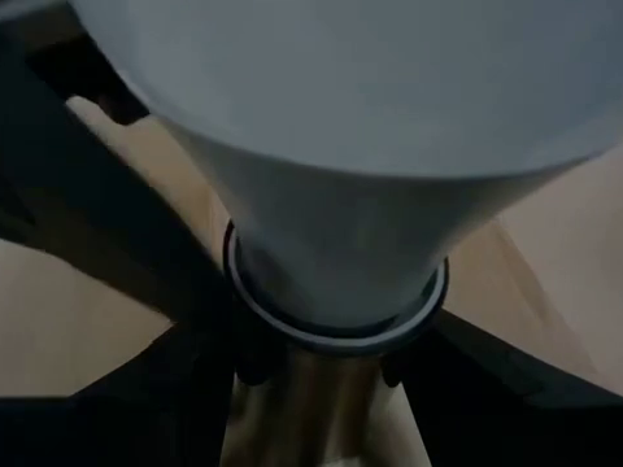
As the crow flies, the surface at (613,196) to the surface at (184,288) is 22.1 cm.
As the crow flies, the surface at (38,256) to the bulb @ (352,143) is 17.2 cm.
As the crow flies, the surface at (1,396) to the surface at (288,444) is 9.8 cm.
